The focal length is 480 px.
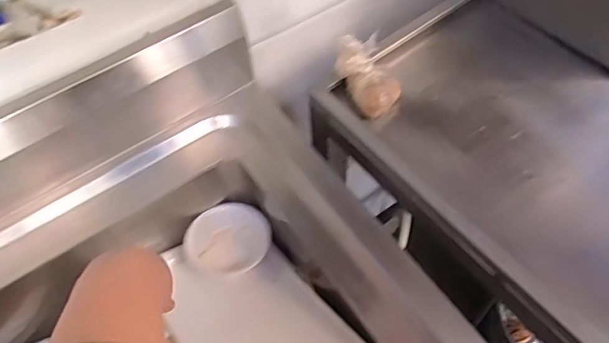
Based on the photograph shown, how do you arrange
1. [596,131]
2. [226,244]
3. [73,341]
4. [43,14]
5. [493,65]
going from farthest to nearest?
[226,244] → [493,65] → [596,131] → [43,14] → [73,341]

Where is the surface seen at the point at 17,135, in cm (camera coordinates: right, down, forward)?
(-45.3, -5.7, 76.3)

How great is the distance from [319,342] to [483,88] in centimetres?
36.6

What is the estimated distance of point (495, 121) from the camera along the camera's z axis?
572mm

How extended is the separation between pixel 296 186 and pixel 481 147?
0.731 ft

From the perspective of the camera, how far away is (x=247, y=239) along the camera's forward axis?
2.262 ft

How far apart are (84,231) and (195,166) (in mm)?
169

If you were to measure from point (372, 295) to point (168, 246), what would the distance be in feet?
1.025

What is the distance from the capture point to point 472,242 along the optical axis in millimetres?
478

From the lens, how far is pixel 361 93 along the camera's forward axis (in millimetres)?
564

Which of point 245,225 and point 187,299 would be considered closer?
point 187,299

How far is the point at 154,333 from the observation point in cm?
34.1

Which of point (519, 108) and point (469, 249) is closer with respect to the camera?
point (469, 249)

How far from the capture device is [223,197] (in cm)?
69.9

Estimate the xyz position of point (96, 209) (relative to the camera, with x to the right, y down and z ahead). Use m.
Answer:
(-0.283, 0.051, 0.657)

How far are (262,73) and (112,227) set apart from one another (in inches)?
12.98

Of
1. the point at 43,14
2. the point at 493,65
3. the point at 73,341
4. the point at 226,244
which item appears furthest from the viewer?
the point at 226,244

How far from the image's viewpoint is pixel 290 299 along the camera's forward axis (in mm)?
621

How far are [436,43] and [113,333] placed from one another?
0.520 meters

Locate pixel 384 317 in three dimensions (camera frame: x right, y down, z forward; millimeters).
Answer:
(85, 154, 512)

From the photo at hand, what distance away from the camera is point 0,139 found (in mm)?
747

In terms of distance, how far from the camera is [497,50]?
62.4cm
